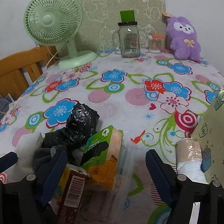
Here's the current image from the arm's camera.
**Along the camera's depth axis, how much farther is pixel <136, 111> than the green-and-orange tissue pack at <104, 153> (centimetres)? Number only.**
11.1

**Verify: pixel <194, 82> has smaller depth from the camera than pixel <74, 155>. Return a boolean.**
false

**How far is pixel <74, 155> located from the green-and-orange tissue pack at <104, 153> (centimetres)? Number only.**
7.7

